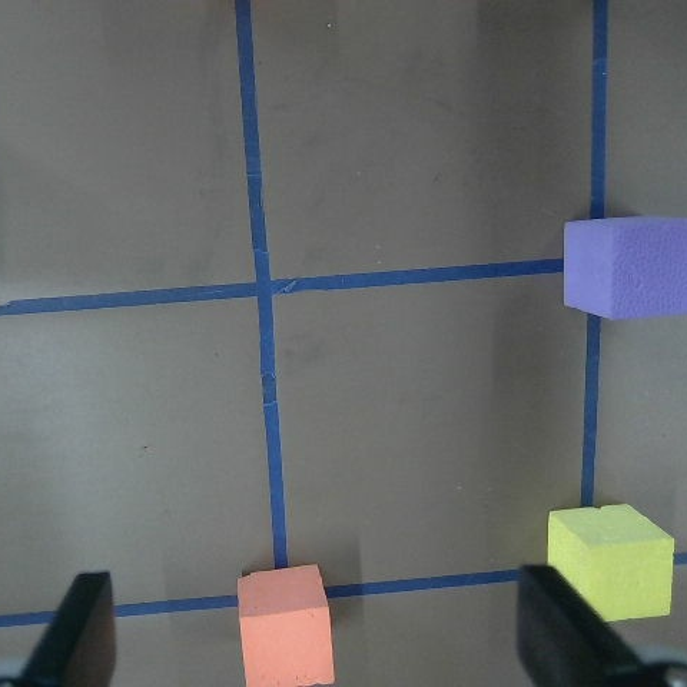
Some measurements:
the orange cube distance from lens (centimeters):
45
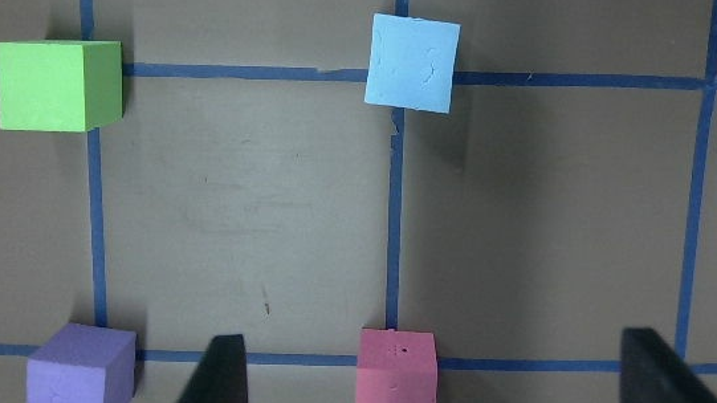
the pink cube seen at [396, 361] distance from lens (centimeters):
46
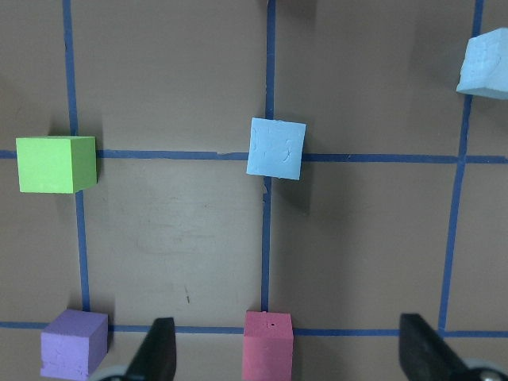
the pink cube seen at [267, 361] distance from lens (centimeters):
44
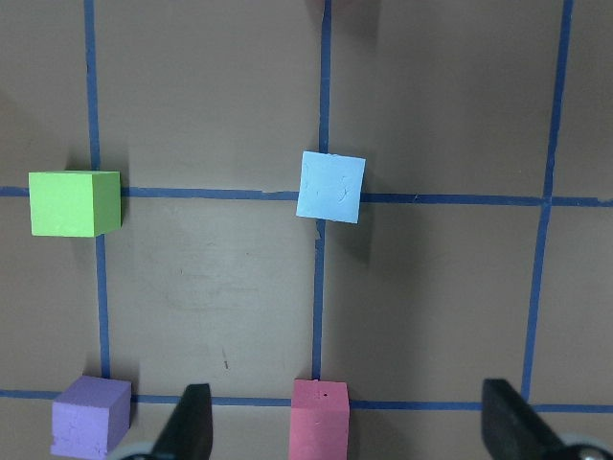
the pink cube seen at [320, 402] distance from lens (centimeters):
46
